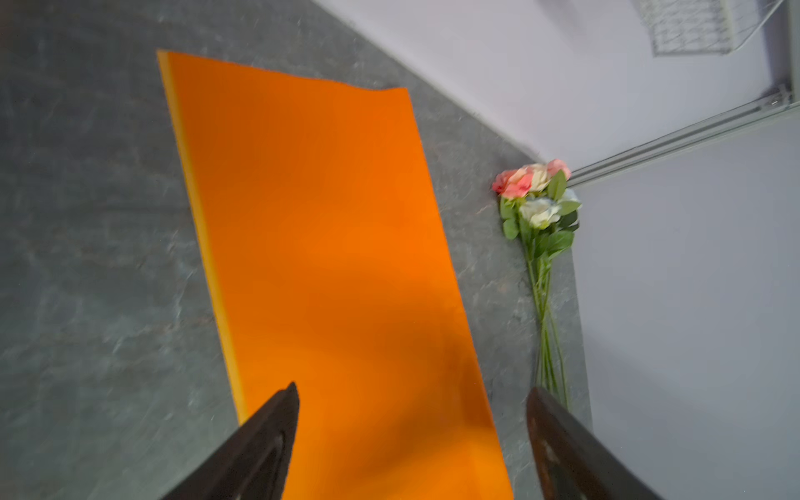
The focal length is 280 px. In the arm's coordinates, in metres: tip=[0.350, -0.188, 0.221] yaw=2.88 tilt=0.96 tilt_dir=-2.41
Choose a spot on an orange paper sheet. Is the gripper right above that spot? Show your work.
Orange paper sheet: at (334, 287)
Where the gripper would land: (257, 364)
Gap right in the image ≈ 0.067 m
Gap up in the image ≈ 0.070 m
Image right, in the arm's axes = (cos(yaw), sin(yaw)) = (cos(2.88), sin(2.88)) = (-0.966, 0.259)
Image up, in the arm's axes = (-sin(yaw), cos(yaw)) = (-0.259, -0.966)
Move = gap right × image right + gap up × image up = 0.067 × (-0.966, 0.259) + 0.070 × (-0.259, -0.966) = (-0.083, -0.050) m
Target = tip + move = (0.350, -0.188) + (-0.083, -0.050) = (0.267, -0.238) m
Length of the move = √((-0.083)² + (-0.050)²) = 0.097 m
Lined up (within 0.02 m)? 0.097 ≥ 0.02, so no
